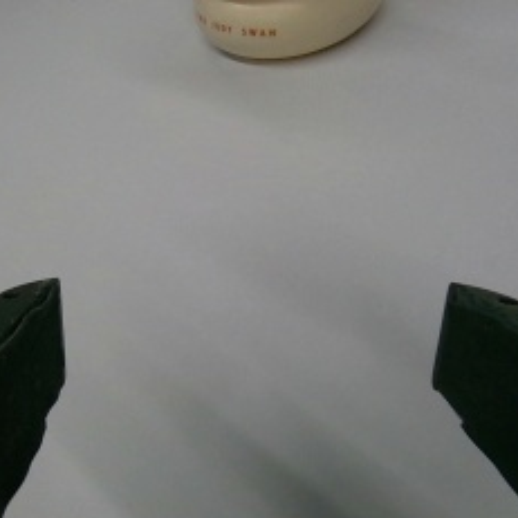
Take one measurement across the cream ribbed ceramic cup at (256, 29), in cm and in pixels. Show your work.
Physical span ≈ 8.0 cm
Edges: (200, 29), (357, 29)
Span in the image = 357 - 200 = 157 px
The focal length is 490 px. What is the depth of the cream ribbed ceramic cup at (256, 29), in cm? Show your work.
Distance = focal length × physical span / span in the image = 490 × 8.0 / 157 = 25.0 cm
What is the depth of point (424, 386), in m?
0.138
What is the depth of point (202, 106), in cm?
24.6
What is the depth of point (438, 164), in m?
0.186
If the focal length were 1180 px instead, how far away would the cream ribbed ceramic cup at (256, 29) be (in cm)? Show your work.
Distance = focal length × physical span / span in the image = 1180 × 8.0 / 157 = 60.1 cm
